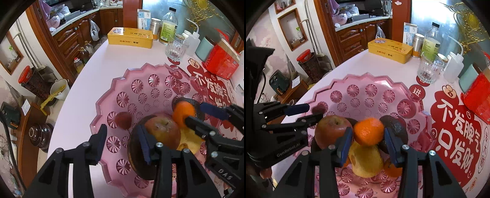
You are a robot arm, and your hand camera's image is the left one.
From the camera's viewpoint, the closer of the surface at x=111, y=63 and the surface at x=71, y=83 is the surface at x=111, y=63.
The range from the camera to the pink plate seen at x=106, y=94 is 158 millimetres.
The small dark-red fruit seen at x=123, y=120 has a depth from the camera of 174 millimetres.
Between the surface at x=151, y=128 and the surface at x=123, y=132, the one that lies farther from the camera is the surface at x=123, y=132.
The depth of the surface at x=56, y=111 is 982 millimetres.
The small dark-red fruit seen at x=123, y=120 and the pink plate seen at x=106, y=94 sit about 58 millimetres from each other.
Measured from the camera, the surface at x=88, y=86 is 246 millimetres away.
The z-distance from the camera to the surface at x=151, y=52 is 308 millimetres.
